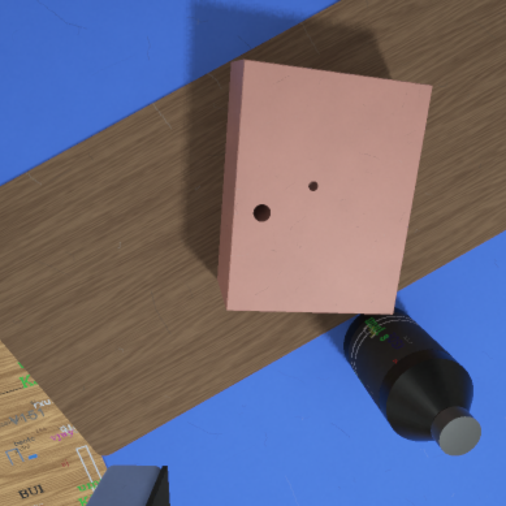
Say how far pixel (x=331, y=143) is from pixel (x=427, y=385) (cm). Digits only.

17.4

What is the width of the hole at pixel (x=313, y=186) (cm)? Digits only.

0.7

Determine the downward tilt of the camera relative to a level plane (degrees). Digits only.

73

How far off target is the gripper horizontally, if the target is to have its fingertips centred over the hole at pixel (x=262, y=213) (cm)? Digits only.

1.8

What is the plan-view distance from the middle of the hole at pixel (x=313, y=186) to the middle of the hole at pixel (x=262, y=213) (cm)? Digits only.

3.8

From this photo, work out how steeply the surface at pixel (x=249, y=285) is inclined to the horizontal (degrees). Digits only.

0

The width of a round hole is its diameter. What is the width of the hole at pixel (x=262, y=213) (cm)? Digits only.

1.2

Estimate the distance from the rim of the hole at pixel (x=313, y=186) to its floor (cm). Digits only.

0.7

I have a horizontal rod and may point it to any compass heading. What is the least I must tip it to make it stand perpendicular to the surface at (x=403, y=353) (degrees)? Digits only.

0

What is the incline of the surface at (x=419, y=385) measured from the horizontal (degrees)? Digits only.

55

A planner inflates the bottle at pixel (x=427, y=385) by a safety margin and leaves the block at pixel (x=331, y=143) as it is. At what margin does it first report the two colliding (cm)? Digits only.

2.4

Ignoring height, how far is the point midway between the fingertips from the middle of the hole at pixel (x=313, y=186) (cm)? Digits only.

5.6

